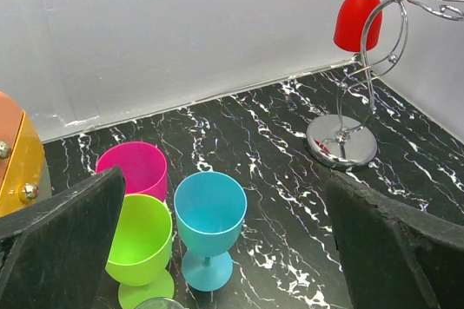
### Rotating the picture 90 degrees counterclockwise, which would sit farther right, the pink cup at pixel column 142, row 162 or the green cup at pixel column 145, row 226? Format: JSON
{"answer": "the green cup"}

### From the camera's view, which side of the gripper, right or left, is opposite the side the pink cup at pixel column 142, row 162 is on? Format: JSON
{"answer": "right"}

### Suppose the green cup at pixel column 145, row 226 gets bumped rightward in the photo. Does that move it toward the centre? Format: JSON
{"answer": "yes"}

